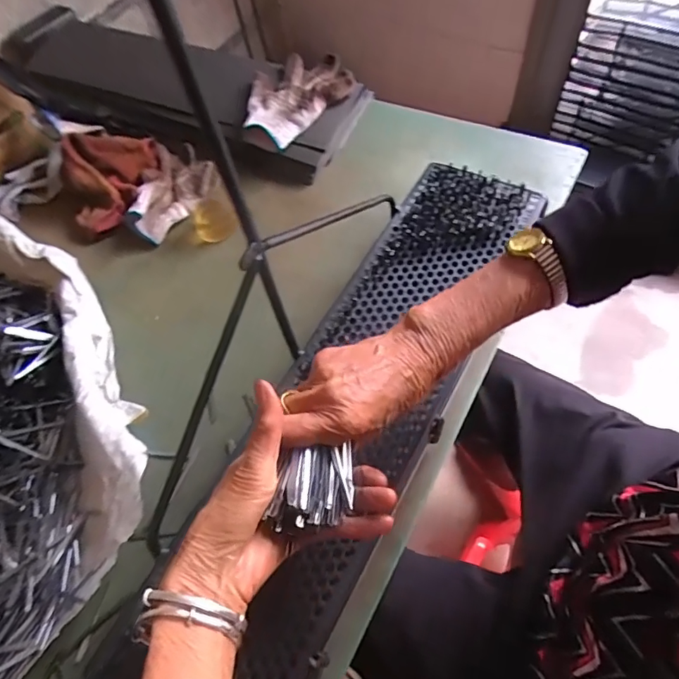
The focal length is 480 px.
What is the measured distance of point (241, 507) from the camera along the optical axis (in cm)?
29.2

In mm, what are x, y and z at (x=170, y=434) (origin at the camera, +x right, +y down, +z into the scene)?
(-179, 101, 515)

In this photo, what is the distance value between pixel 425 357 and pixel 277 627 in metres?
0.226

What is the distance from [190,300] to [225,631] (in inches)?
17.15

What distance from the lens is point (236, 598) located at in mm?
282

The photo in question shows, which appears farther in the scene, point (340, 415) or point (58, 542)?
point (58, 542)

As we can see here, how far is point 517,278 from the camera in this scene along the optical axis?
34.5 centimetres

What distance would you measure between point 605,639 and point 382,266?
1.199 feet

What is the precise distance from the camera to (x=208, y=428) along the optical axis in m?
0.528

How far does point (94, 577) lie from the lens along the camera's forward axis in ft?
1.425

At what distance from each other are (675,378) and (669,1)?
2.844 feet

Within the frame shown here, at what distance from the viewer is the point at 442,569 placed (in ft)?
1.755

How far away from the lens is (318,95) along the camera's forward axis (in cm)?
71.9

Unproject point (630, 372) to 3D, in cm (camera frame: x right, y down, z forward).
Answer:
(68.8, 7.7, 114.5)

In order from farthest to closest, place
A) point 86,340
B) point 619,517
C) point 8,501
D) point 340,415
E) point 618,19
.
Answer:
1. point 618,19
2. point 86,340
3. point 8,501
4. point 619,517
5. point 340,415

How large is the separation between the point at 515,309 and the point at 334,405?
0.147m

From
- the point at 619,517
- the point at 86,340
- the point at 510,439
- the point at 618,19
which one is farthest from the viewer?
the point at 618,19

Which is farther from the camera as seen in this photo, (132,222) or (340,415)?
(132,222)

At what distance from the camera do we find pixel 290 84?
28.89 inches

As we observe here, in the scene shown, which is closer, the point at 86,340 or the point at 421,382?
the point at 421,382

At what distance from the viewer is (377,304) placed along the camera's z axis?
1.635 ft

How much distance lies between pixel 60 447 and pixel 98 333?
143mm

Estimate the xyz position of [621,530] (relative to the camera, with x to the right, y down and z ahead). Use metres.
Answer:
(0.226, 0.153, 0.387)
